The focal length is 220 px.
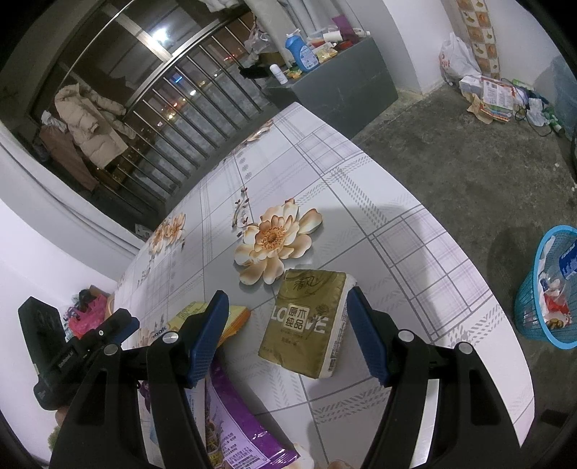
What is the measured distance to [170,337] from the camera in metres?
0.075

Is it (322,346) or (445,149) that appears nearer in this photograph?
(322,346)

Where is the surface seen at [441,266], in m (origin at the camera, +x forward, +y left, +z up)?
(0.135, -0.114, -0.020)

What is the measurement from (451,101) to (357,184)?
111.3 centimetres

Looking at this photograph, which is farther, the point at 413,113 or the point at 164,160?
the point at 164,160

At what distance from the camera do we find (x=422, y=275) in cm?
13.9

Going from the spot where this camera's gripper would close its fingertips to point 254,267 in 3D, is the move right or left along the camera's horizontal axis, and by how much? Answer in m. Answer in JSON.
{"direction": "left", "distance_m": 0.037}

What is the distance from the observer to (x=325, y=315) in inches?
5.44

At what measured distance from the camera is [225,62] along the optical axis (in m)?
1.565

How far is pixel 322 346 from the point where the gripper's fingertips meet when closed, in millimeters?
39

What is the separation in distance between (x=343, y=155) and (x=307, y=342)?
0.687 feet

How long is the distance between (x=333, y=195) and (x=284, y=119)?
0.227 m

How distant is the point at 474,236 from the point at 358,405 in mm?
638

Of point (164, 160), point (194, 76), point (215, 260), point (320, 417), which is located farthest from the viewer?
point (164, 160)

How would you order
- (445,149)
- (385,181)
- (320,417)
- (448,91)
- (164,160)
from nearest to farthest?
(320,417) → (385,181) → (445,149) → (448,91) → (164,160)

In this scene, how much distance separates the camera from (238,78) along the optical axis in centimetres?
172.5

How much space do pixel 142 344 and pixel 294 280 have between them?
34.2 centimetres

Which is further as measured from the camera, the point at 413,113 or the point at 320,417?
the point at 413,113

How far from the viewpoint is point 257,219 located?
0.912 feet

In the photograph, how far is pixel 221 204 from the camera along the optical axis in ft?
1.143

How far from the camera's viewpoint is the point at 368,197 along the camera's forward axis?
0.200 m

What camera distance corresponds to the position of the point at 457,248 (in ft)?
0.442

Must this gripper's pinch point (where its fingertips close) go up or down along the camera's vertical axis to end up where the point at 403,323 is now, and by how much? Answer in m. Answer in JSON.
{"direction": "down", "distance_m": 0.021}

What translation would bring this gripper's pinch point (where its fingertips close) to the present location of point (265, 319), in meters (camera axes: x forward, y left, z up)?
(0.068, 0.022, -0.038)

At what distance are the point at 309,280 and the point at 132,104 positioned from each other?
2.382 m

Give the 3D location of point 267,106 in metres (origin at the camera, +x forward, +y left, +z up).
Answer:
(1.959, 0.201, 1.335)

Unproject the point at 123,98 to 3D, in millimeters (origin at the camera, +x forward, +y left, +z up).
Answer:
(1420, 1638, 1404)
